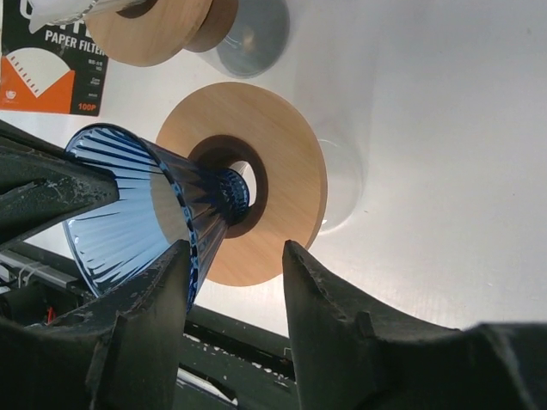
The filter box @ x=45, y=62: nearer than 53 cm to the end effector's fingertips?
yes
